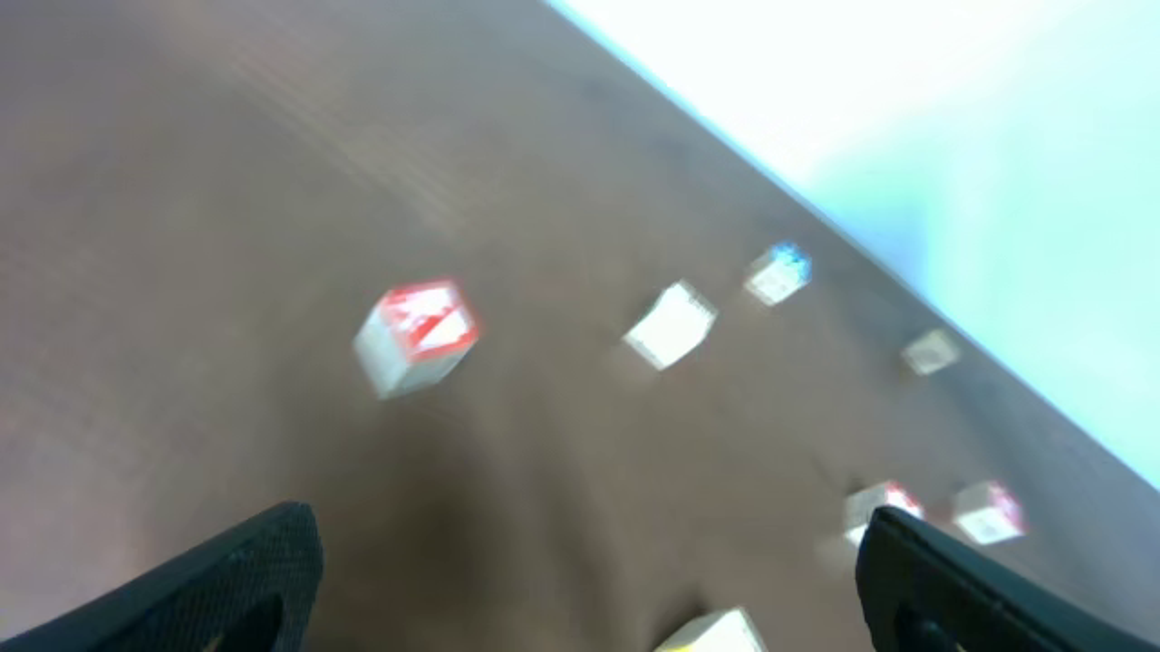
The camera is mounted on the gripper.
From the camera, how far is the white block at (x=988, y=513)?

42.4 cm

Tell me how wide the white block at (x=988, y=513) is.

4.6 cm

